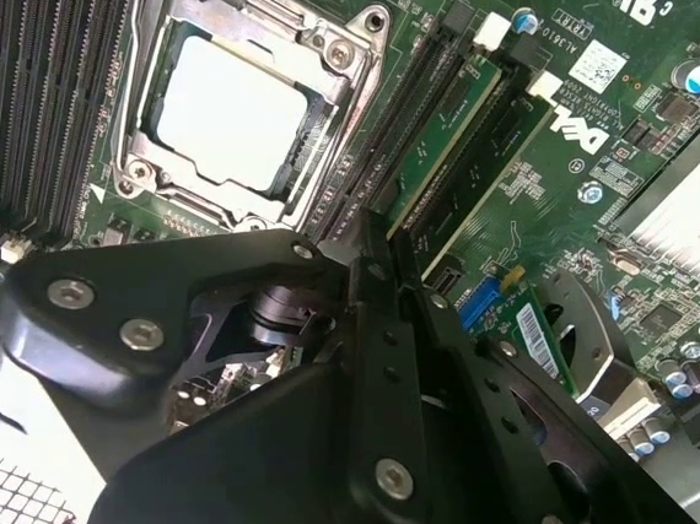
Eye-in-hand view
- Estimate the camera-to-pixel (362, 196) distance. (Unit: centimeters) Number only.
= 17.7
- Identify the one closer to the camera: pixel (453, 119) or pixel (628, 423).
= pixel (453, 119)
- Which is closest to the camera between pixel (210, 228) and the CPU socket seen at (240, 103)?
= CPU socket seen at (240, 103)
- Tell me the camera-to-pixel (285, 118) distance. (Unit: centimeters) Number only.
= 15.9
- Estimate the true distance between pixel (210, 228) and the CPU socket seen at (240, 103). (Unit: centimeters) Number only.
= 5.5
